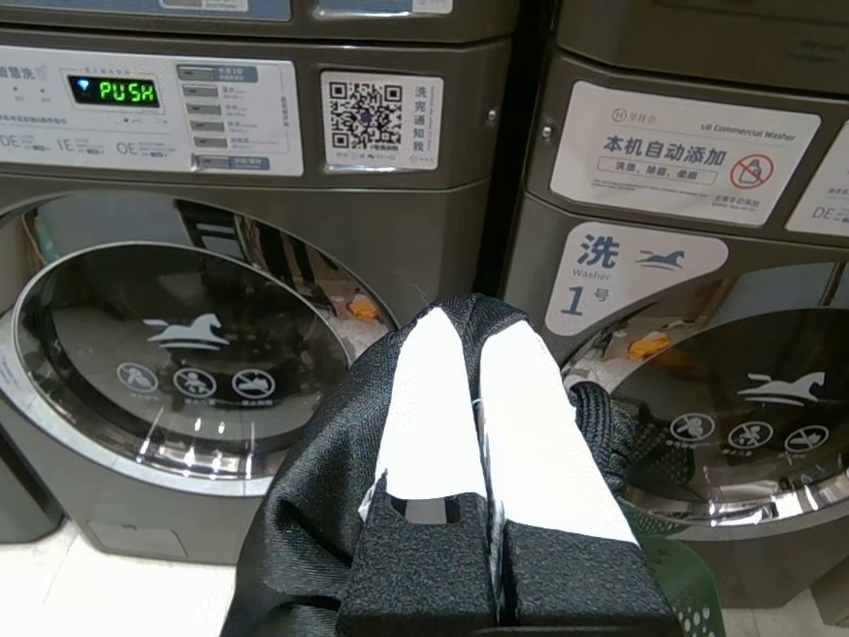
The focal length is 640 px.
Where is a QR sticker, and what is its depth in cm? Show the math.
Position in the image: (380, 108)
Edge pixels: (323, 119), (439, 125)
Size in the image = √((439 − 323)² + (125 − 119)²) = 116 px
Physical size ≈ 9.9 cm
Depth = focal length × physical size / size in the image = 640 × 9.9 / 116 = 54.6 cm
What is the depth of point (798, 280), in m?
0.608
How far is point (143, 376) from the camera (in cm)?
80.2
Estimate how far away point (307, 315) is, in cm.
72.6
